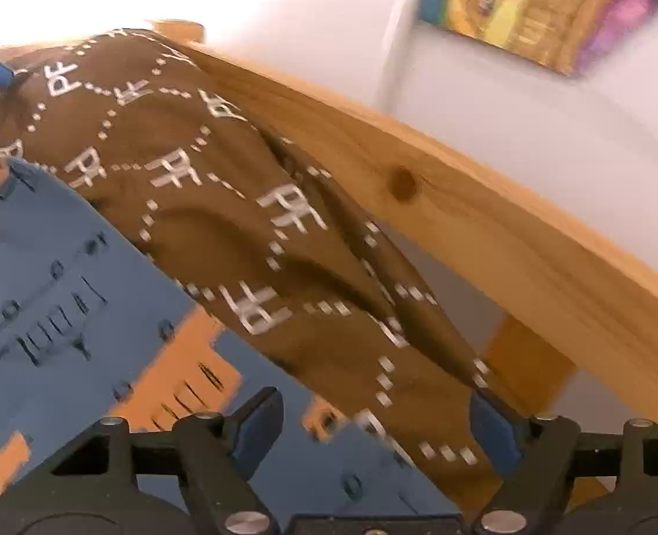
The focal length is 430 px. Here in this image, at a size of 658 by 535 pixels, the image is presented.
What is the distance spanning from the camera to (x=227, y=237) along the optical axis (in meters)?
0.228

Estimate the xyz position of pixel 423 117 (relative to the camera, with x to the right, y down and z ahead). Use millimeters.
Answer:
(64, -106, 289)

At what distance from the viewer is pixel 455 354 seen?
21.0 cm

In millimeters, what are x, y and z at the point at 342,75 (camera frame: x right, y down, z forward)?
(8, -158, 336)

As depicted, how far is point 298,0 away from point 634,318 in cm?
38.3

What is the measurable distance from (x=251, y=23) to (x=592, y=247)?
41.8 centimetres

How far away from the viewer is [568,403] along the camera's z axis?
18.1 cm

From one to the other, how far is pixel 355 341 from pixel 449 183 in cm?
9.3

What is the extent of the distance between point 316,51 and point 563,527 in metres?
0.385

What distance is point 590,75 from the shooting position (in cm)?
19.8

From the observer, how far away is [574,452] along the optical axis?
0.072m

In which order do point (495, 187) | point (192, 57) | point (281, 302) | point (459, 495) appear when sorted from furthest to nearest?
point (192, 57)
point (281, 302)
point (495, 187)
point (459, 495)

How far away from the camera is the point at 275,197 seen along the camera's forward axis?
24.1cm

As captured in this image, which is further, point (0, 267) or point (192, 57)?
point (192, 57)

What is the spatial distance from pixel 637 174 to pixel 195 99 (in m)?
0.277

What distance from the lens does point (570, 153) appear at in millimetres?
219

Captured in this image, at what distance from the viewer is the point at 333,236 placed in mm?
236

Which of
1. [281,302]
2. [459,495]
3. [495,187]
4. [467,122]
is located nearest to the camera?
[459,495]

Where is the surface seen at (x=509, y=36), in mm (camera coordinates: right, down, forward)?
(108, -146, 228)

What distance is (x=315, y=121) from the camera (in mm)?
275

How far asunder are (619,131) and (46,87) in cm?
38.9

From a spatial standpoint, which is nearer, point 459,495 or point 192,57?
point 459,495
